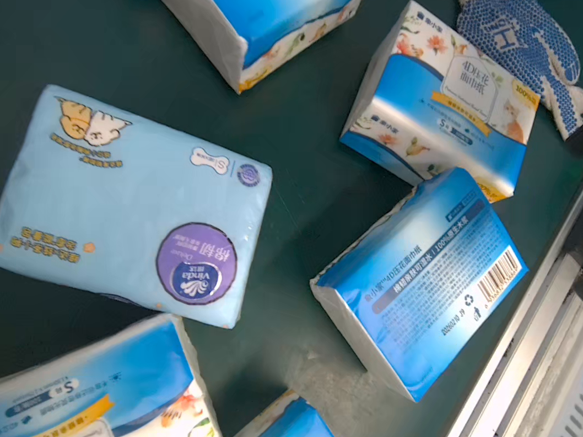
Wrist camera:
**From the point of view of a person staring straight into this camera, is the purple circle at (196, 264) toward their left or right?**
right

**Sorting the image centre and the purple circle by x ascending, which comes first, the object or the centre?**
the object

